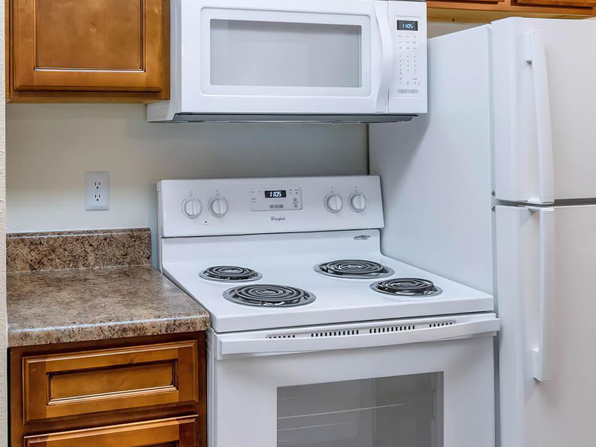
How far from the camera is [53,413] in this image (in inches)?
62.4

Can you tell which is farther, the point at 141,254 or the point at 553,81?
the point at 141,254

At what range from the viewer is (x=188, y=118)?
6.73 ft

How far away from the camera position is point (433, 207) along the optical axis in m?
2.26

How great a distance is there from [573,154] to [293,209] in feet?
2.90

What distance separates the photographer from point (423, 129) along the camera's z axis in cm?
229

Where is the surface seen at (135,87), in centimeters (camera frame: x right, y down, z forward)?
(-48, -40, 190)

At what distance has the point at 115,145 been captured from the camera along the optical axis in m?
2.25

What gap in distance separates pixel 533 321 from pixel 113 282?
3.85 ft

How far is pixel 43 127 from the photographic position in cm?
213

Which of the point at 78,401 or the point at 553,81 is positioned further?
the point at 553,81

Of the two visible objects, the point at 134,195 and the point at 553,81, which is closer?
the point at 553,81

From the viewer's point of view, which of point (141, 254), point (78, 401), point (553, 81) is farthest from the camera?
point (141, 254)

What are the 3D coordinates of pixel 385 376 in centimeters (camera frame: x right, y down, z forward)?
(21, 39, 193)

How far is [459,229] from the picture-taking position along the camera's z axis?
2.15m

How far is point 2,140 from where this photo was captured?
136cm

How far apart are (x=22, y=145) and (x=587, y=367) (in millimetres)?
1784

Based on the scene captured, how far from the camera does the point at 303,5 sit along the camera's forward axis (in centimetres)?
199

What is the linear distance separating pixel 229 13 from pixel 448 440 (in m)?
1.31

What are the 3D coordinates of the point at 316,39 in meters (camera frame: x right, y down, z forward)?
(0.05, -0.57, 2.05)

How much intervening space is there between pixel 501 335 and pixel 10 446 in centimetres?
132

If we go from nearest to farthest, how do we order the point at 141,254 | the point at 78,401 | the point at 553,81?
the point at 78,401 → the point at 553,81 → the point at 141,254

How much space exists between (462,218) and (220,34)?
2.95 feet
